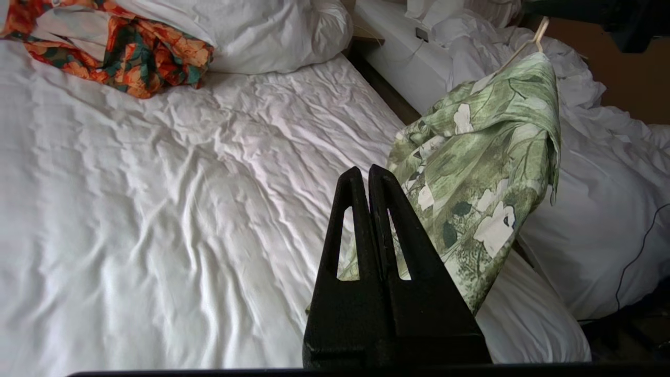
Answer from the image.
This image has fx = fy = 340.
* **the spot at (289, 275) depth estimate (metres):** 0.602
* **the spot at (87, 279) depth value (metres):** 0.491
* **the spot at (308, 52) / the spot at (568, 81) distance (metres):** 1.295
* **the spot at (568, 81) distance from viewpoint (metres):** 1.582
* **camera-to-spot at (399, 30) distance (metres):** 1.833
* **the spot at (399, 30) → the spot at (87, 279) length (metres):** 1.830
